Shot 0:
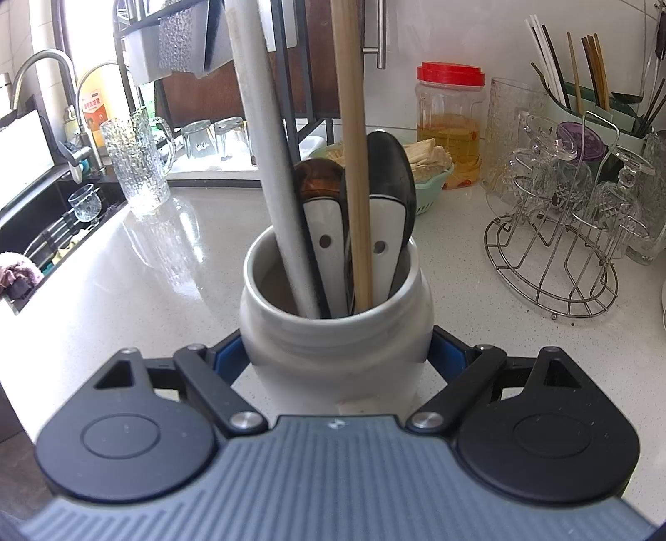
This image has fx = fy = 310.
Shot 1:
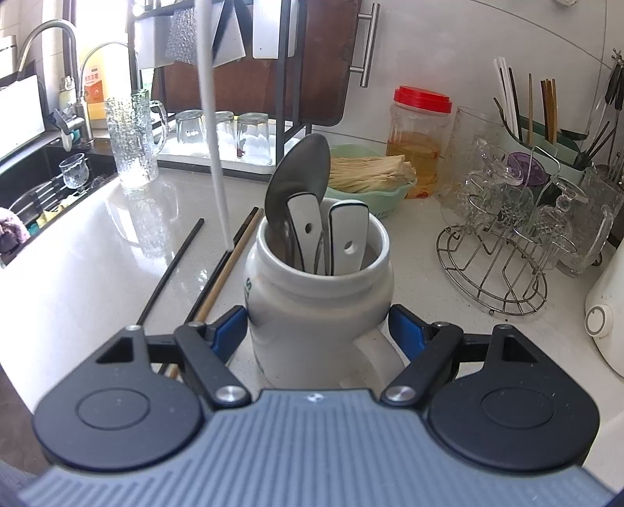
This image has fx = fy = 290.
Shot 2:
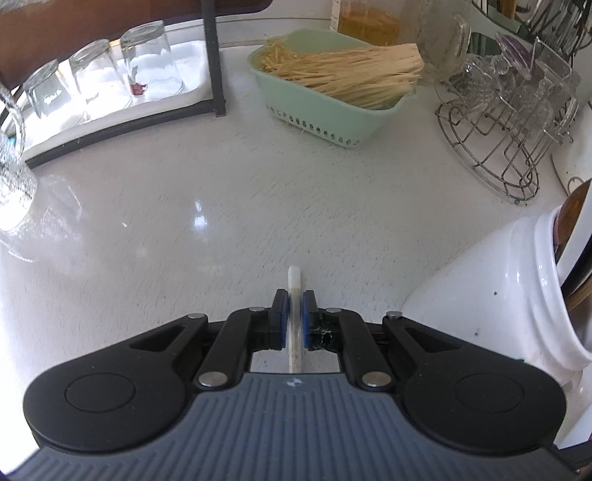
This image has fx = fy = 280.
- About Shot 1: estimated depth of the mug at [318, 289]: 10.6 centimetres
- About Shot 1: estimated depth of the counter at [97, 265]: 27.2 centimetres
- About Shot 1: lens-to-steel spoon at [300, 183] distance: 12.0 centimetres
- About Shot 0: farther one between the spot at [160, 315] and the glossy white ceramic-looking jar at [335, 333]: the spot at [160, 315]
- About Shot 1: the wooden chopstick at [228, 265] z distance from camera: 29.2 centimetres
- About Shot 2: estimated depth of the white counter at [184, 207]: 20.4 centimetres
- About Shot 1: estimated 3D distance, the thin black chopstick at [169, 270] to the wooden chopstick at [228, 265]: 6.6 centimetres
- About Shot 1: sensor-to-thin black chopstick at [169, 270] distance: 28.0 centimetres
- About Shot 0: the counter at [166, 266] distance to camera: 31.3 centimetres
